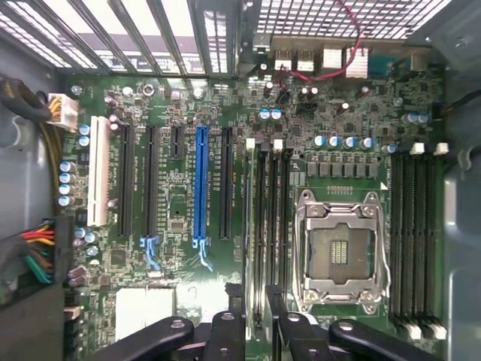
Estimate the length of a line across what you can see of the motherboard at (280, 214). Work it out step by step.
Actual span ~ 30.7 cm
Opposite edges: (75, 220), (440, 211)
Span in pixels = sqrt((440 - 75)**2 + (220 - 211)**2) = 365 px
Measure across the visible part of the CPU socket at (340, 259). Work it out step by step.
Actual span ~ 8.4 cm
Opposite edges: (339, 303), (343, 202)
Span in pixels = sqrt((343 - 339)**2 + (303 - 202)**2) = 101 px
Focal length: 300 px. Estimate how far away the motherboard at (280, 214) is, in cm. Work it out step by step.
Distance from the camera = focal length * actual span / span in pixels = 300 * 30.7 / 365 = 25.2 cm
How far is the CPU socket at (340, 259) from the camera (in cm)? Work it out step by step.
Distance from the camera = focal length * actual span / span in pixels = 300 * 8.4 / 101 = 25.0 cm
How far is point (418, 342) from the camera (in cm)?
25.1
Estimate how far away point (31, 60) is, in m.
0.21
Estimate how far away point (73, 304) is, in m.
0.24
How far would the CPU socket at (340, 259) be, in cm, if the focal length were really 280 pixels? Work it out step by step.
Distance from the camera = focal length * actual span / span in pixels = 280 * 8.4 / 101 = 23.3 cm
